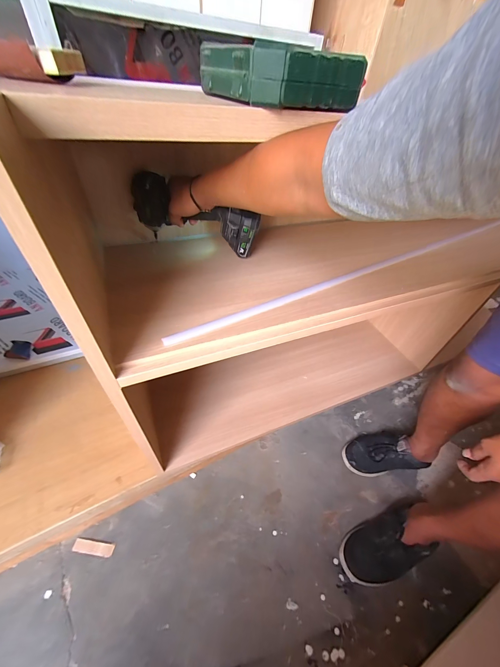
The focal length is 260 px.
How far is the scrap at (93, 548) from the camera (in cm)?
58.8
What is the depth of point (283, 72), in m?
0.28
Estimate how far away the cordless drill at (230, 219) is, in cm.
51.3
